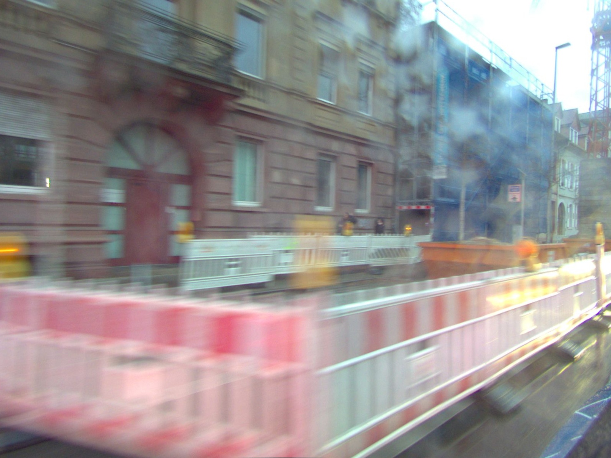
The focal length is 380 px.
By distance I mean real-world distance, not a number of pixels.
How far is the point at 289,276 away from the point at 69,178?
5.29 m

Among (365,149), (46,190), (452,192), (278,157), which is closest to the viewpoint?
(46,190)

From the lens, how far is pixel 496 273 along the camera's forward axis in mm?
6811

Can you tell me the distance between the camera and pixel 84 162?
7699 mm

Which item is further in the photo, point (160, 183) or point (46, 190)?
point (160, 183)

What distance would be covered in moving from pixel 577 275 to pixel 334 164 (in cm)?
889

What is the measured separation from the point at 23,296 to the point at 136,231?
443 centimetres

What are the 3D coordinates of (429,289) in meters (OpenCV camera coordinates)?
(2.87, 1.36, 9.04)

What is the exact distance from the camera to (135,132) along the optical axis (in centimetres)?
912

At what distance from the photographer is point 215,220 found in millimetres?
9867

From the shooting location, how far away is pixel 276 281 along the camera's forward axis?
880 cm

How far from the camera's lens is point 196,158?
9963mm

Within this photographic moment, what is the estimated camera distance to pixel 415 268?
1072cm

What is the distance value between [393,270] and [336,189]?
11.3 ft

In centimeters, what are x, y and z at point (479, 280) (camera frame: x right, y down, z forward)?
(314, 89, 710)

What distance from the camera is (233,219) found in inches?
403

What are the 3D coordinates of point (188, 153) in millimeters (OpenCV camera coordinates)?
(-3154, -1970, 10059)

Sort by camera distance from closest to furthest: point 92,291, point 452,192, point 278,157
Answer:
1. point 92,291
2. point 278,157
3. point 452,192

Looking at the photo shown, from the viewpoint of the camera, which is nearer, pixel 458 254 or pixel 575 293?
pixel 575 293

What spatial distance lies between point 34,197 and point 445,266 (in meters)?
8.02

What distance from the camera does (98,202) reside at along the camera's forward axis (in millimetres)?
7900

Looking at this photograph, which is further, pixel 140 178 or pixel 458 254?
pixel 140 178

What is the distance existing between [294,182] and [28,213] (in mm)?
7011
